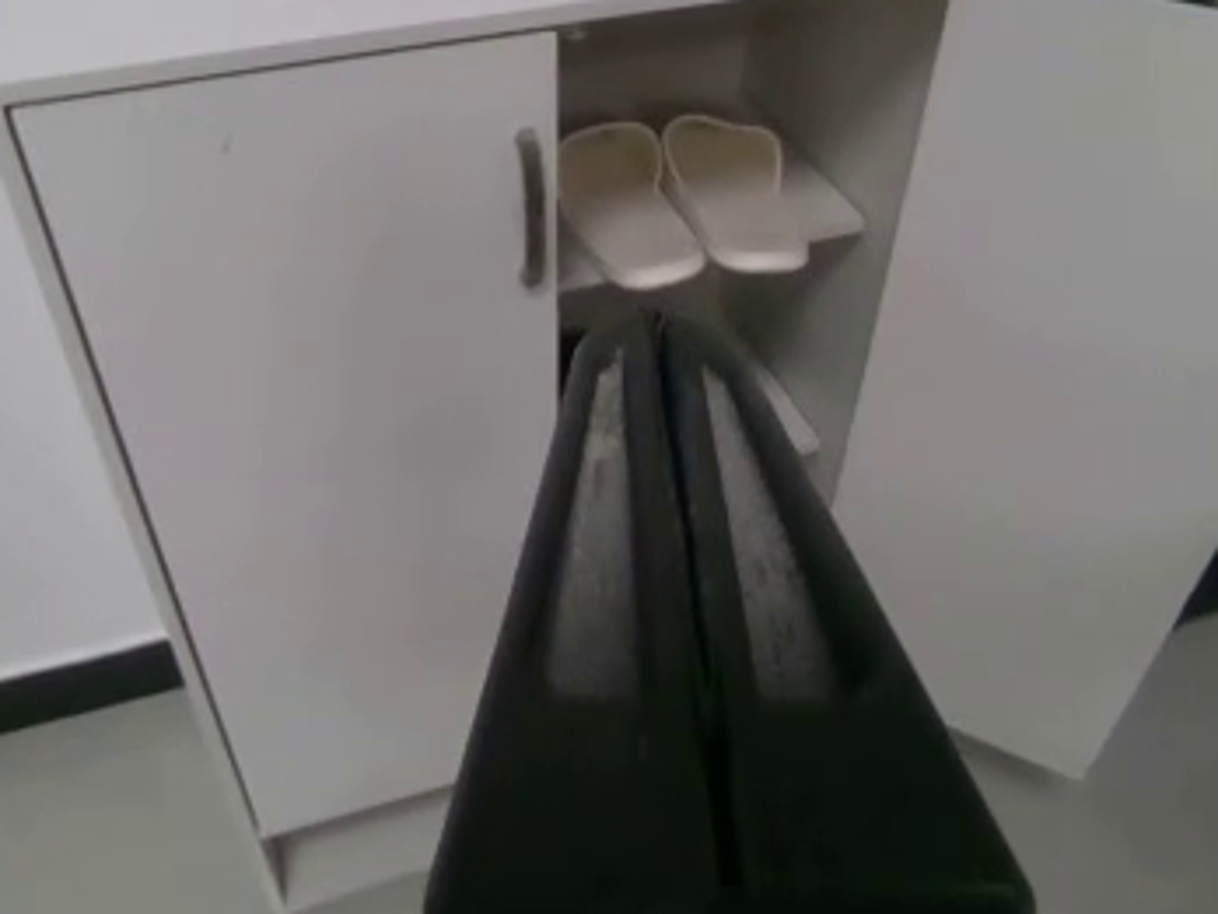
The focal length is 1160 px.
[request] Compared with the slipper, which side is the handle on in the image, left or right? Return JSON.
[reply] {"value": "left"}
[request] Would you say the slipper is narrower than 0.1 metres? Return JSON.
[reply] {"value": true}
